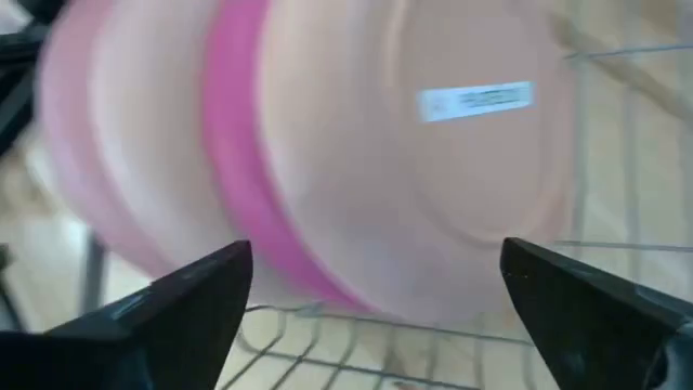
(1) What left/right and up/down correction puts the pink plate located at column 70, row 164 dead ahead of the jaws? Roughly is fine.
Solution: left by 5 in / up by 1 in
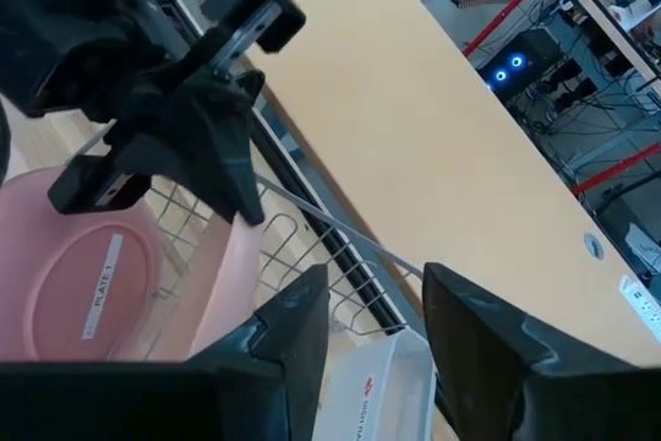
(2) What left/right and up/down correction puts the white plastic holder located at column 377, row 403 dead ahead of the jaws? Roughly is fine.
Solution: right by 1 in / down by 8 in
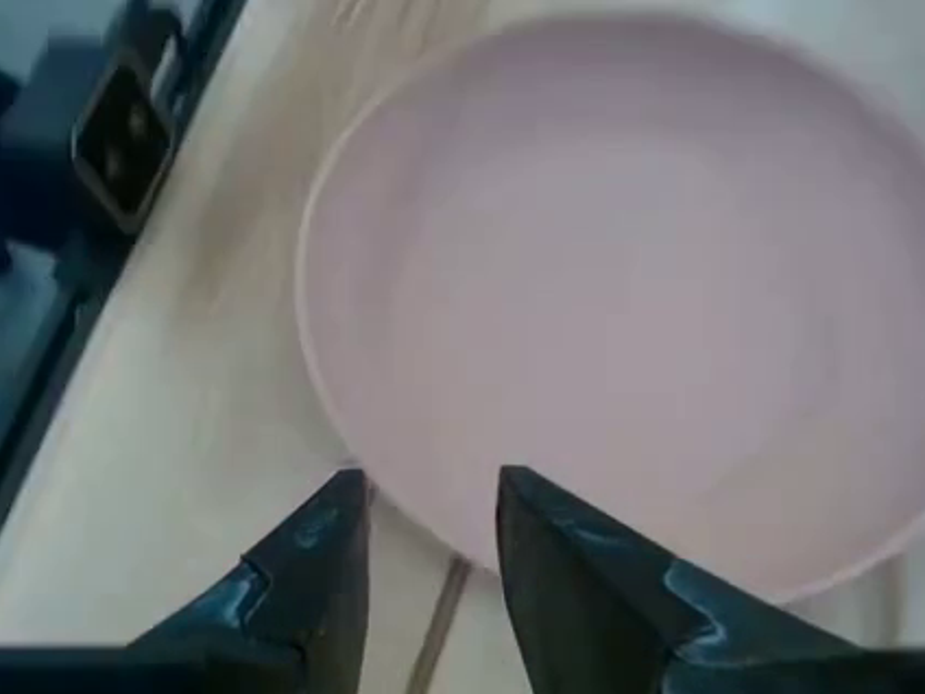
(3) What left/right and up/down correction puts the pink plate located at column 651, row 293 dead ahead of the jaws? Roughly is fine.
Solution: right by 3 in / up by 0 in
